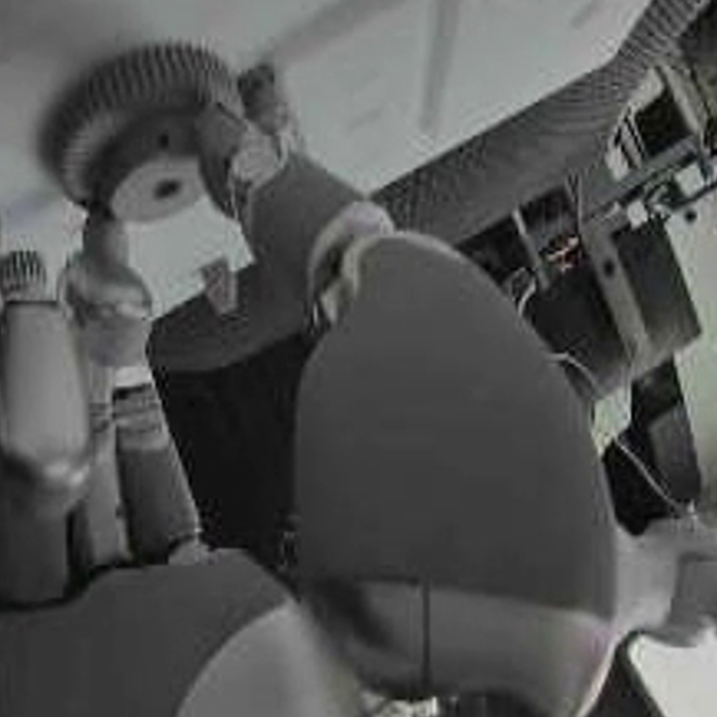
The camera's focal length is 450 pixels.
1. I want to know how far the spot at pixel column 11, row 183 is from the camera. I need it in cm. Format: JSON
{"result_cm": 10.5}
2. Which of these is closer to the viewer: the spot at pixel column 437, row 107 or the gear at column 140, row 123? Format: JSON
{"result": "gear at column 140, row 123"}
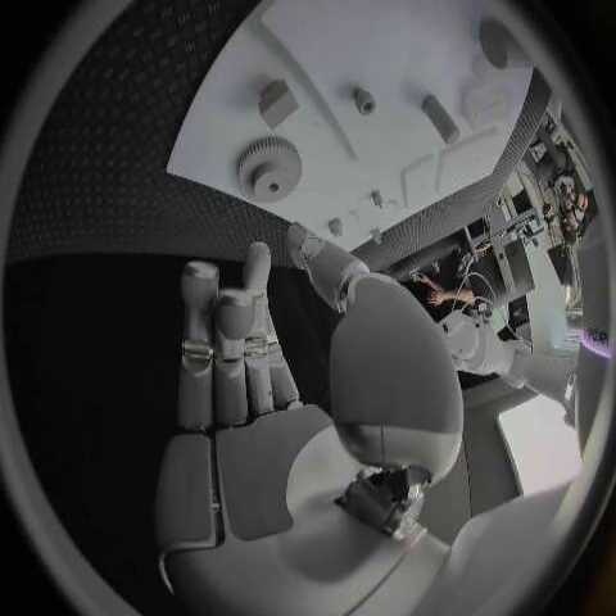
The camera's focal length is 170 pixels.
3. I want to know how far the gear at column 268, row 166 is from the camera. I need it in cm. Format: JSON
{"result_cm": 12.4}
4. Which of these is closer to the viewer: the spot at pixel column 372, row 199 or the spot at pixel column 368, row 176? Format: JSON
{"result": "spot at pixel column 368, row 176"}
